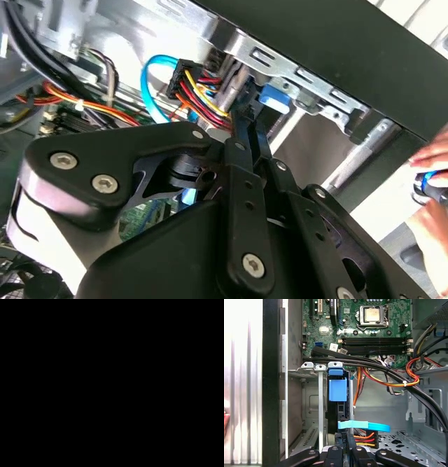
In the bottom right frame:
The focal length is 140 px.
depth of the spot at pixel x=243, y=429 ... 32.8 cm
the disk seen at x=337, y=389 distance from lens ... 16.8 cm
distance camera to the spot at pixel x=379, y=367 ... 24.8 cm
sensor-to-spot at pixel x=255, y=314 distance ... 33.1 cm
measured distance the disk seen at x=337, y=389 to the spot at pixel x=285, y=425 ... 7.3 cm
